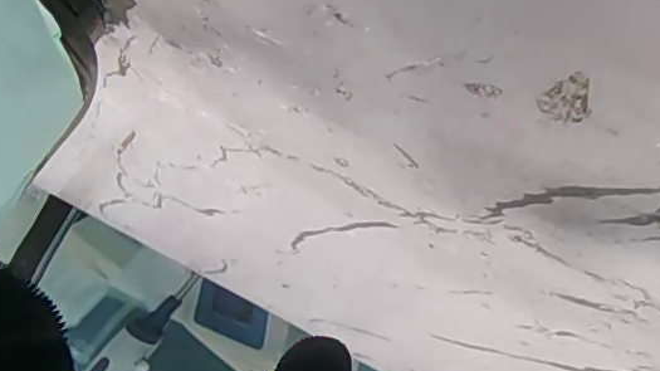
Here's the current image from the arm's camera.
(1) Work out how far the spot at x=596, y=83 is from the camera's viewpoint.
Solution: approx. 0.117 meters
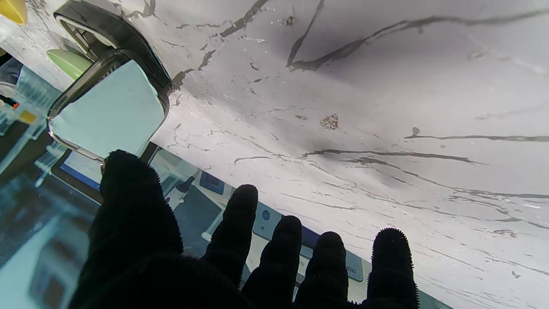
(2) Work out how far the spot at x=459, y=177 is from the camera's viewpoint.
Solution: approx. 0.110 meters
